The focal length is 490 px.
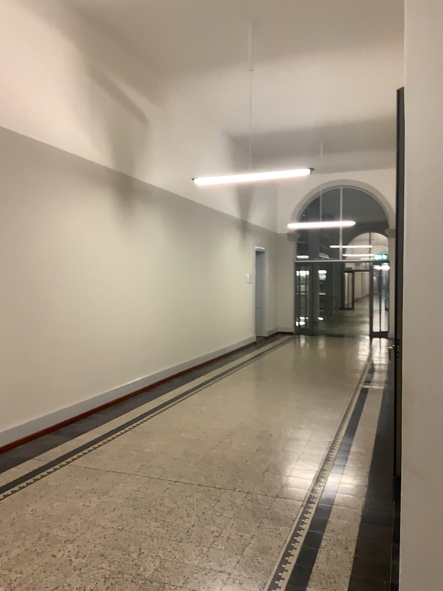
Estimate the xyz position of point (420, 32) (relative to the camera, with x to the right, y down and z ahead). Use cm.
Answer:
(53, -68, 130)

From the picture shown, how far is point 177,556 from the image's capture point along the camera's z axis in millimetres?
2779

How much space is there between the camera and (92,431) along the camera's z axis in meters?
4.98

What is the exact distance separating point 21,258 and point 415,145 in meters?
4.26

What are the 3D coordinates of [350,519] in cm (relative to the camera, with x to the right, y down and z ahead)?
(84, 149, 319)

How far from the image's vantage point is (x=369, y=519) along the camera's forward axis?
10.4ft

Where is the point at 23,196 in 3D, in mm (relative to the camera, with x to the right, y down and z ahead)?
(-1947, -914, 4855)

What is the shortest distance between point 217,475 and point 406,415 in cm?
287

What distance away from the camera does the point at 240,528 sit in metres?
3.08

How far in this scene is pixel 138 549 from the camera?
284 centimetres

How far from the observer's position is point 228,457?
431cm

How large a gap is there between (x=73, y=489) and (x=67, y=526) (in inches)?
21.5

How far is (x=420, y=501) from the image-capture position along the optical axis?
130 centimetres

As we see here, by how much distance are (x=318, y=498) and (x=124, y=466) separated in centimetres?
160

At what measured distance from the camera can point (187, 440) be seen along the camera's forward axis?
4.73m

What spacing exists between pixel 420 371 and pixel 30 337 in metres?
4.31

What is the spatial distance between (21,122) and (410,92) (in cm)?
455

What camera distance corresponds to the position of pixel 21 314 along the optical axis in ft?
15.7
